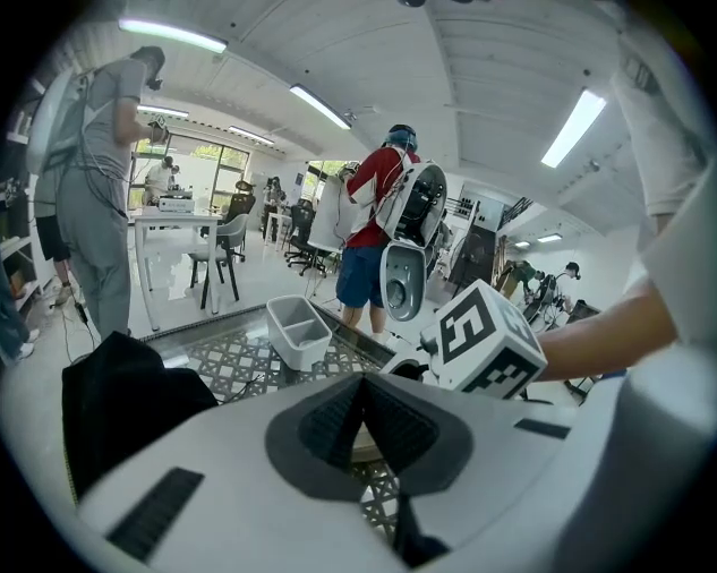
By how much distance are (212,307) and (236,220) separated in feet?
2.793

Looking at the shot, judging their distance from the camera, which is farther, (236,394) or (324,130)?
(324,130)

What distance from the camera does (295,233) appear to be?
2.984 metres

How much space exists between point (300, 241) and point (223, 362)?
279.8cm

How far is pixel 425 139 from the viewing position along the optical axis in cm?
234.3

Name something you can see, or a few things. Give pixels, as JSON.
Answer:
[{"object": "backpack", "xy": [389, 213]}]

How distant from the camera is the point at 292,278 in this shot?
238.7 centimetres

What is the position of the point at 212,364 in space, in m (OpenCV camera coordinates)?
(-0.264, 0.141, 0.237)

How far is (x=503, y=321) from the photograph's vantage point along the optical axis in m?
0.090

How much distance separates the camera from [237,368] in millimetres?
254

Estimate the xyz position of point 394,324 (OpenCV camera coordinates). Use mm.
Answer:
(448, 471, 2058)

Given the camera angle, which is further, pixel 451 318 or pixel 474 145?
pixel 474 145

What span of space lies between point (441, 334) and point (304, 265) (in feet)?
10.184

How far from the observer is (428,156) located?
2835 mm

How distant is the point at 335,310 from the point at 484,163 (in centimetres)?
357.5

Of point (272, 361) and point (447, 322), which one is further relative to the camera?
point (272, 361)

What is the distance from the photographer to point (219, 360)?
25.0cm

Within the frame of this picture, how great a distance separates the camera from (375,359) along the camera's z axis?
1.285 ft
